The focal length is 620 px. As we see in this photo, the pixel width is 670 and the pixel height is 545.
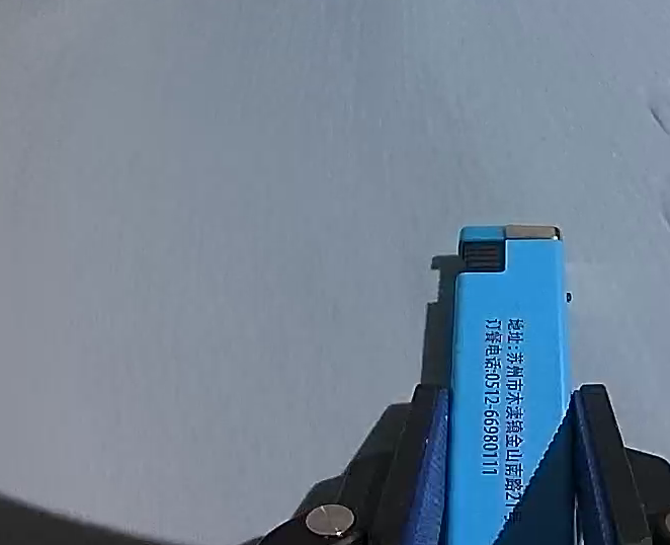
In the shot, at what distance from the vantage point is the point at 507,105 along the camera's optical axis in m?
0.175

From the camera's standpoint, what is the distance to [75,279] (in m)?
0.157

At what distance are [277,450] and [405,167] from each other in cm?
8.1

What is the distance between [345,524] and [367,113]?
0.126 meters

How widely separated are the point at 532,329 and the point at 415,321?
0.104 ft

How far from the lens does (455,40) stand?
194 millimetres

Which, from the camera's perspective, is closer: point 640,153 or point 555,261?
point 555,261

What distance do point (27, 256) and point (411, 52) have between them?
0.134 m

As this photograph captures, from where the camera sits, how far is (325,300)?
0.146 m

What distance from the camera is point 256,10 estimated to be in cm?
21.3

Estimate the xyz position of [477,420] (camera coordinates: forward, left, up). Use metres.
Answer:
(0.107, -0.025, -0.027)

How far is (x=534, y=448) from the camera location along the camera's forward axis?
0.101m

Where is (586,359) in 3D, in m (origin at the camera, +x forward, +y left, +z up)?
(0.130, -0.055, -0.020)

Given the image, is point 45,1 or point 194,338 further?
point 45,1

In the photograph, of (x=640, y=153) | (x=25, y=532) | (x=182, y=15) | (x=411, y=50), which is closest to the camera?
(x=25, y=532)

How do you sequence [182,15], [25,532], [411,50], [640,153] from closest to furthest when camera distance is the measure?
1. [25,532]
2. [640,153]
3. [411,50]
4. [182,15]

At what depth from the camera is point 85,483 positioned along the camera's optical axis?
0.419ft

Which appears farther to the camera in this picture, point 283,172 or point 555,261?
point 283,172

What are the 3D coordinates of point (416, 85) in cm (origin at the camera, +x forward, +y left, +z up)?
(18.3, -2.3, 5.7)

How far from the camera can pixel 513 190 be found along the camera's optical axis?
15.8 centimetres

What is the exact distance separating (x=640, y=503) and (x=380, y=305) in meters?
0.081

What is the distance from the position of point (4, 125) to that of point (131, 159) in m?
0.062

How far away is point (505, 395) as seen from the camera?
0.108 metres
